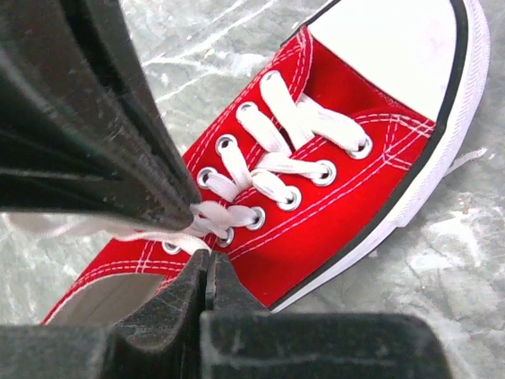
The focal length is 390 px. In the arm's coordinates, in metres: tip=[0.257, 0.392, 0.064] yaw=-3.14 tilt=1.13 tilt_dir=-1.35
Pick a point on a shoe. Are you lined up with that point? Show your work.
Shoe: at (321, 157)
Spot straight below the gripper: (260, 270)
Gap right in the picture ≈ 0.041 m
Gap up in the picture ≈ 0.039 m
Picture right, in the arm's axes = (cos(yaw), sin(yaw)) = (cos(-3.14), sin(-3.14)) = (-1.000, -0.002)
Picture up, in the arm's axes = (-sin(yaw), cos(yaw)) = (0.002, -1.000)
Move = gap right × picture right + gap up × picture up = 0.041 × (-1.000, -0.002) + 0.039 × (0.002, -1.000) = (-0.041, -0.039) m
Goal = tip + move = (0.257, 0.392) + (-0.041, -0.039) = (0.216, 0.353) m
Distance to move = √((-0.041)² + (-0.039)²) = 0.057 m
Lined up (within 0.02 m)? 0.057 ≥ 0.02, so no
